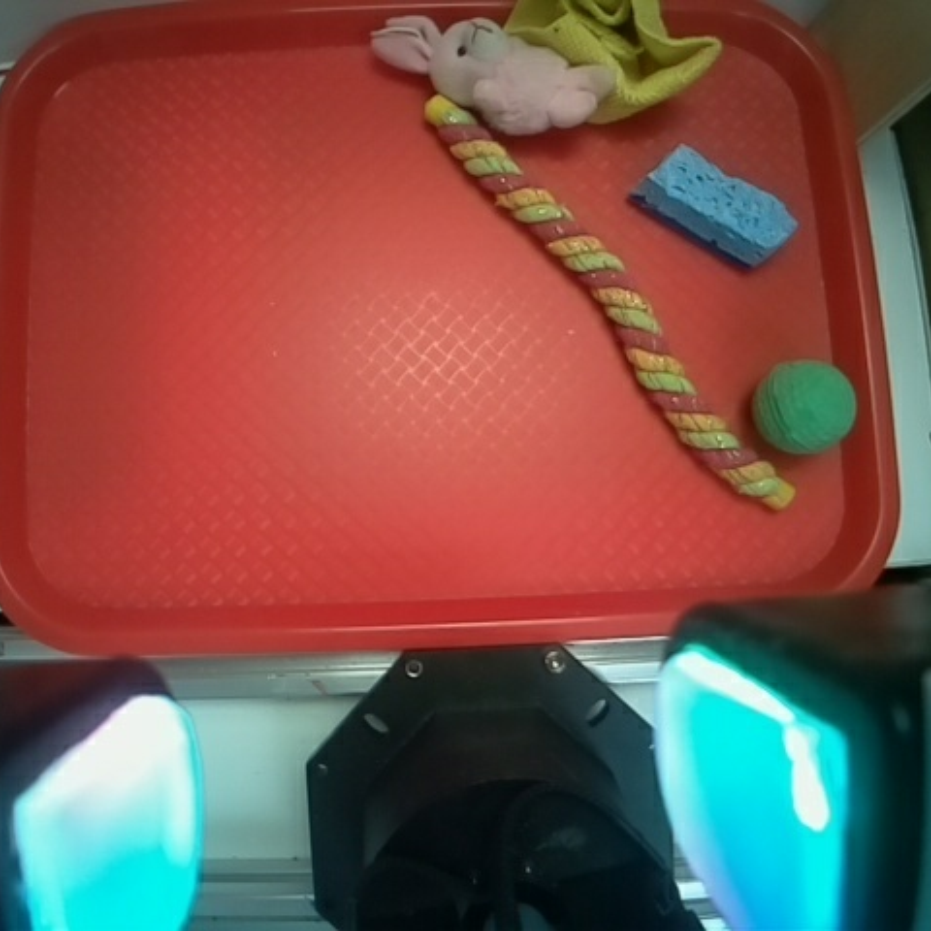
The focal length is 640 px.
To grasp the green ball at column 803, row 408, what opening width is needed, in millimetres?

42

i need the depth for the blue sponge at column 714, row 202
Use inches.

11.2

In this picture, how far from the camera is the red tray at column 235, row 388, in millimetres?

290

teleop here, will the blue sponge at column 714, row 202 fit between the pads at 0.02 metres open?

No.

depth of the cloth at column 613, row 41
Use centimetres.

28.1

